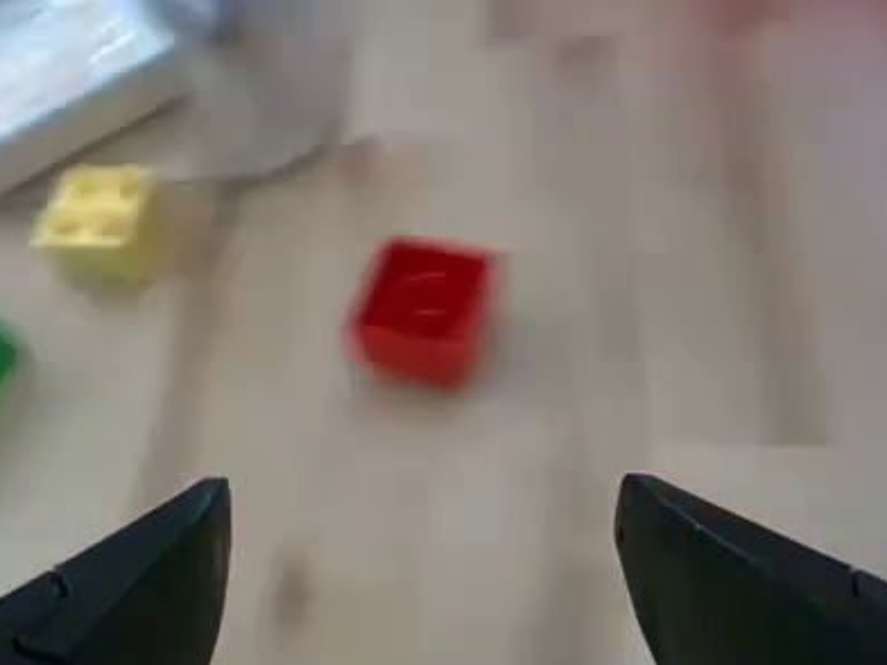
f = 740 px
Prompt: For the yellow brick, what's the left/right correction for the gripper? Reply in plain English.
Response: It comes to 9.2 cm left.

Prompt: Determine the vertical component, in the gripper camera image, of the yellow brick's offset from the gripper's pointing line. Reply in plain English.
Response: A correction of 2.0 cm up.

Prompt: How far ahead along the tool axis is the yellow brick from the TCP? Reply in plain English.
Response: Around 12.8 cm forward.

